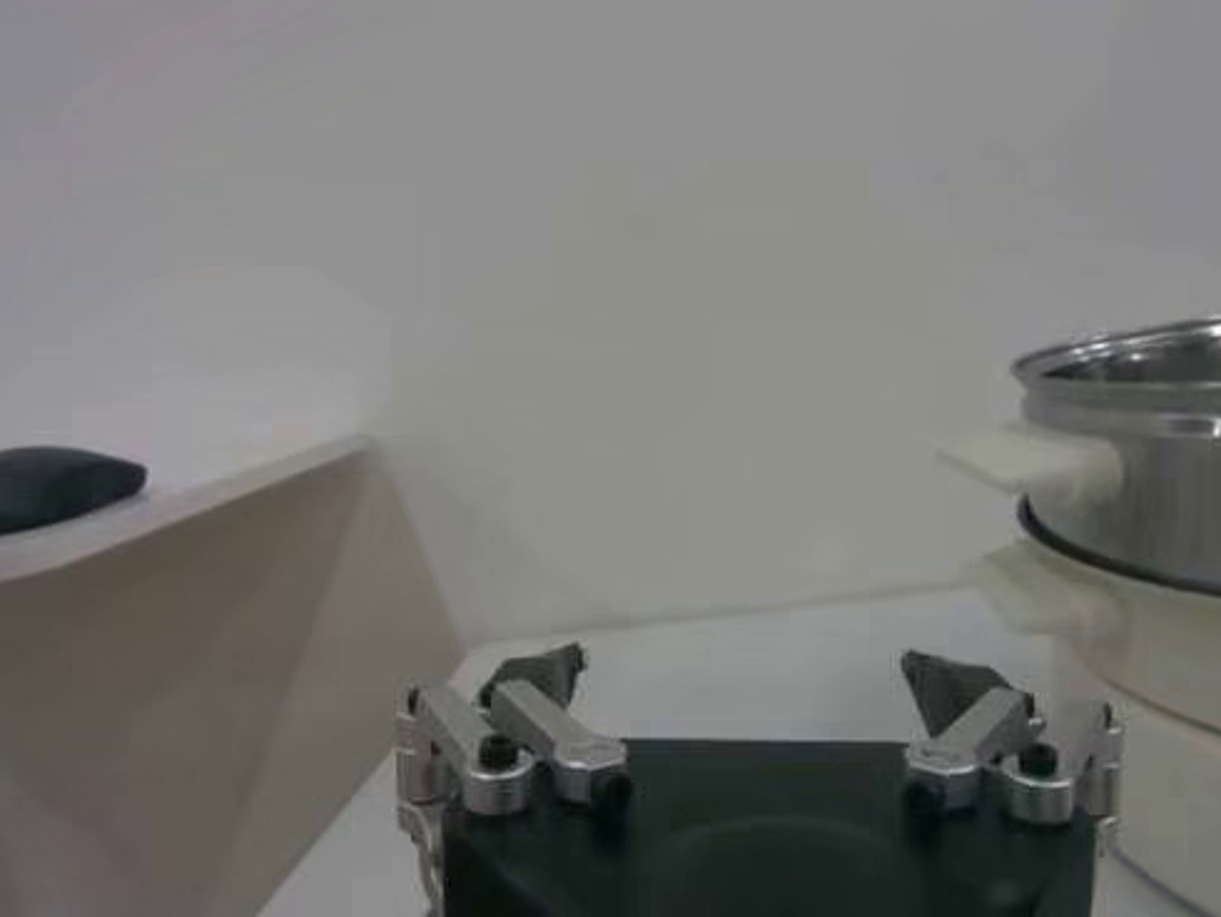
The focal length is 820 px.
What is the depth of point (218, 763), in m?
0.816
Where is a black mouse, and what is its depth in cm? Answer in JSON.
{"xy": [38, 484], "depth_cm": 44.9}
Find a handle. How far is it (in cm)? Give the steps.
Pixel: (1027, 459)
Edge pixels: (959, 445), (1120, 480)
Span in pixels = sqrt((1120 - 959)^2 + (480 - 445)^2) = 165 px
Physical span: about 7.1 cm
Depth = focal length * physical span / span in pixels = 820 * 7.1 / 165 = 35.3 cm
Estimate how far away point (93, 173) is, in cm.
68.0
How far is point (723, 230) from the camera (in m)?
0.661
